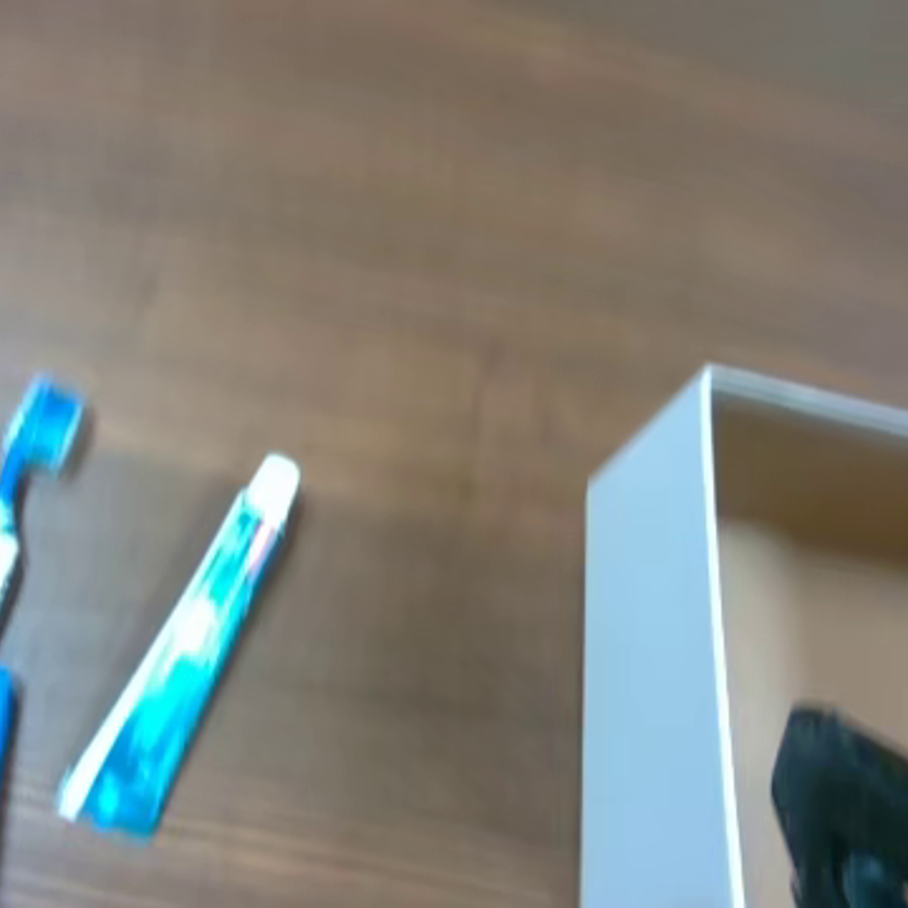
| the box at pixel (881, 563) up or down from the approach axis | Down |
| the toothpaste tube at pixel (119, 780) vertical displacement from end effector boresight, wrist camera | 0.15 metres down |
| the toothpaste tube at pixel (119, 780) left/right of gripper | Left |
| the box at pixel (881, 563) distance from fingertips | 0.39 metres |
